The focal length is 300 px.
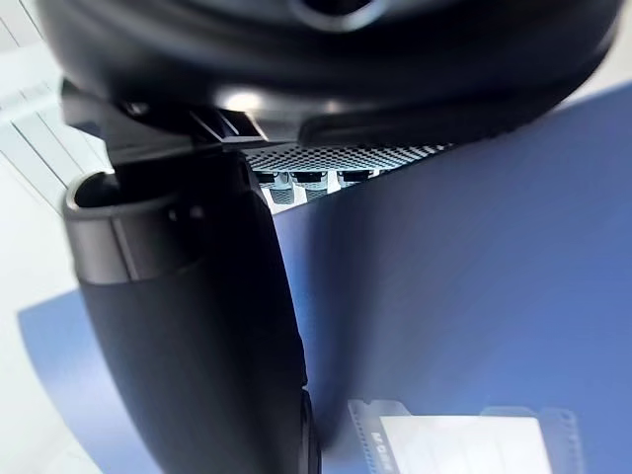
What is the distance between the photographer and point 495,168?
0.071 meters

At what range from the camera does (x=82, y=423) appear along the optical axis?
12.2 centimetres

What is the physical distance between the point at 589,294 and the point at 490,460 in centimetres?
6.3

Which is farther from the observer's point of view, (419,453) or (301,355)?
(419,453)

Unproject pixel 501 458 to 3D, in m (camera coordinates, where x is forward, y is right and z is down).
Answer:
(0.094, 0.056, 0.069)

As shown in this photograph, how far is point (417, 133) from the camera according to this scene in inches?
2.45

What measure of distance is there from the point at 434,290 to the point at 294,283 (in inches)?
1.57

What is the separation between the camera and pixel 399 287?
83mm

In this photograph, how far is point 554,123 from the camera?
0.066 m

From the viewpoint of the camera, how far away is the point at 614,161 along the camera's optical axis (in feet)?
0.217

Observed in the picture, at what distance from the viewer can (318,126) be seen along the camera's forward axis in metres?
0.058

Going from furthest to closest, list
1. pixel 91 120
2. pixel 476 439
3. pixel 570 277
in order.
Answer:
pixel 476 439 > pixel 570 277 > pixel 91 120

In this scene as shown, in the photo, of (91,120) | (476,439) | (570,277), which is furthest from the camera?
(476,439)

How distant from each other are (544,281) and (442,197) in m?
0.032

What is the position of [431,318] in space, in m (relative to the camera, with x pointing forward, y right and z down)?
(0.082, 0.030, 0.021)

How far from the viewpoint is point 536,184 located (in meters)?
0.070

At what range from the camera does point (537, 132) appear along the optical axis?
0.067m

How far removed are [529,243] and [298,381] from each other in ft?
0.220

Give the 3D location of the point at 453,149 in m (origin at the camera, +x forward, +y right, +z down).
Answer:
(0.072, 0.031, -0.022)

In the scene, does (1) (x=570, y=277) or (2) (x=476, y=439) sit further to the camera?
(2) (x=476, y=439)

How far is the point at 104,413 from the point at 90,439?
1.9cm
